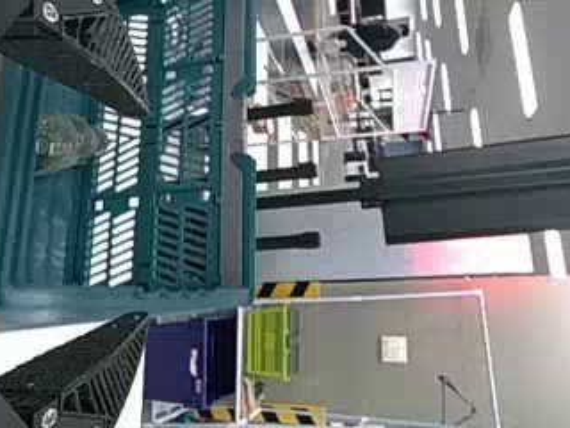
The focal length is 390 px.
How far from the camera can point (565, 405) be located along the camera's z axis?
1.649 metres

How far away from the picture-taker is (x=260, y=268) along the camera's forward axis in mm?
2253

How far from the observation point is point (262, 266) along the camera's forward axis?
2252mm

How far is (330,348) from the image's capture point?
201.0 cm

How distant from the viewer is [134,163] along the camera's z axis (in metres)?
0.509

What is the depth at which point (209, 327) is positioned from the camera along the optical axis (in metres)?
1.917

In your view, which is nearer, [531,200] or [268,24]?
[531,200]

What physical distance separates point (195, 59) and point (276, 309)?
149.5cm

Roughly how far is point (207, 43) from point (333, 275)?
1.734 metres

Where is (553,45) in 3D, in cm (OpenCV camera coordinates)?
(235.1, -147.6, 324.5)

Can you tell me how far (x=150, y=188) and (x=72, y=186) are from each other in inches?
4.47

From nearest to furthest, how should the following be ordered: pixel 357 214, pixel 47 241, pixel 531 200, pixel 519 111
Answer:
pixel 47 241
pixel 531 200
pixel 357 214
pixel 519 111

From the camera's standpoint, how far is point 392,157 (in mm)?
1464

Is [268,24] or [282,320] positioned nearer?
[282,320]

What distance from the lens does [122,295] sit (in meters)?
0.241

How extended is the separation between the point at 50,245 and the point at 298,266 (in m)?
1.763

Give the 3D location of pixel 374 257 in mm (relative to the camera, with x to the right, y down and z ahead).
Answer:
(488, 236, 2072)

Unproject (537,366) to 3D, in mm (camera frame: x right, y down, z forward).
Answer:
(1161, 702, 1715)

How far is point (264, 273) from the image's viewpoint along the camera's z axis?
2237mm

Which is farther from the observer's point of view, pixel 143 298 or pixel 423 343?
pixel 423 343

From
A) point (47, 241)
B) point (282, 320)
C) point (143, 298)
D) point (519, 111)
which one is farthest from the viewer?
point (519, 111)

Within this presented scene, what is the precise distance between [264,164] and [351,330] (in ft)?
6.902

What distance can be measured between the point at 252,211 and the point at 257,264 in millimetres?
1839
